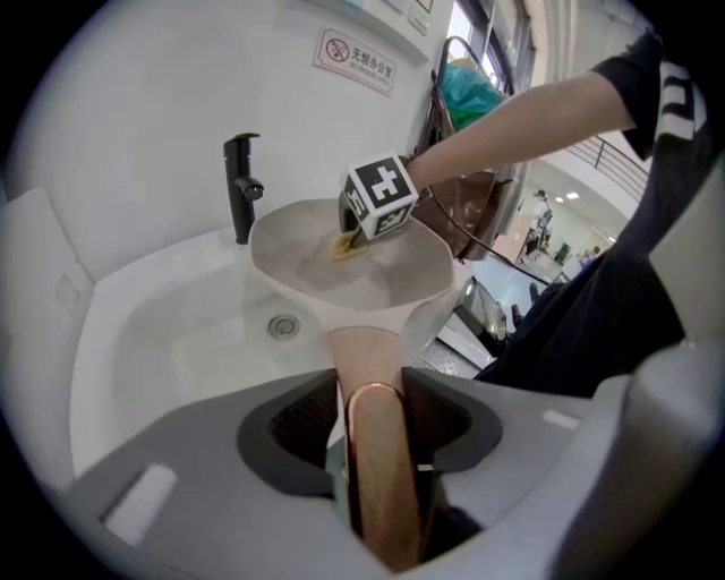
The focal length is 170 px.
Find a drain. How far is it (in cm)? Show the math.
Position in the image: (283, 327)
Opposite edges: (267, 330), (300, 324)
Size in pixels = √((300 − 267)² + (330 − 324)²) = 34 px
Actual size ≈ 6.6 cm
Depth = focal length × actual size / size in pixels = 170 × 6.6 / 34 = 33.0 cm
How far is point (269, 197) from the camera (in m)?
0.352
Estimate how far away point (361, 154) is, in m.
0.434
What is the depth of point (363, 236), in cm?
30.2
